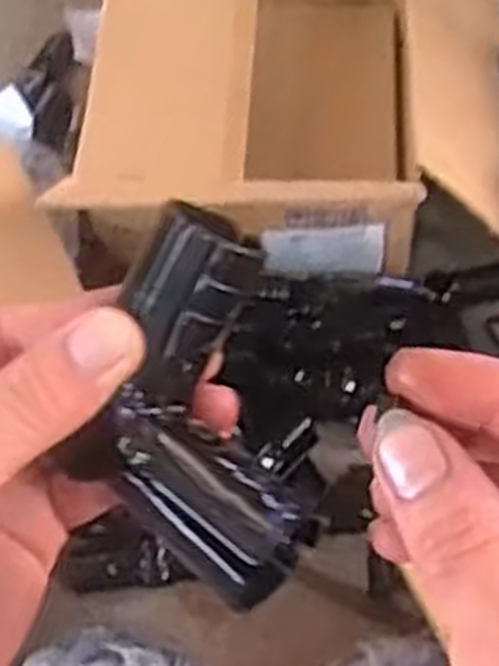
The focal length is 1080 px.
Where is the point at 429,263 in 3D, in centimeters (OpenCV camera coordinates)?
(16.8, -6.6, 102.4)

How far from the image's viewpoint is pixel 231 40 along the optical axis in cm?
97.9

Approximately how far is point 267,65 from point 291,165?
139mm

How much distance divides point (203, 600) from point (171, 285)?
1.949 ft

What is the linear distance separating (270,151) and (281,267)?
4.77 inches

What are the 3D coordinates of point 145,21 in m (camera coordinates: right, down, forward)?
(-0.096, -0.286, 0.979)

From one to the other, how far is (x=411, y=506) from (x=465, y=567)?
0.069 ft

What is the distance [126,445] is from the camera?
291 millimetres

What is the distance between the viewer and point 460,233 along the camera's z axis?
39.68 inches

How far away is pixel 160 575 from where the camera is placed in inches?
32.96

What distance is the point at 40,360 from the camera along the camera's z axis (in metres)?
0.288

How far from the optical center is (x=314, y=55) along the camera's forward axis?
1.069m

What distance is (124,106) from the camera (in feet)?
3.000

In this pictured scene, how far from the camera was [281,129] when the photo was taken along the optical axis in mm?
1000

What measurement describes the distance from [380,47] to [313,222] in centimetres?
29.5

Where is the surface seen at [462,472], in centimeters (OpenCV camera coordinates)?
(4.9, 3.2, 25.7)

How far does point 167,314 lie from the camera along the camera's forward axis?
29.4 cm

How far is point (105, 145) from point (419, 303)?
302mm
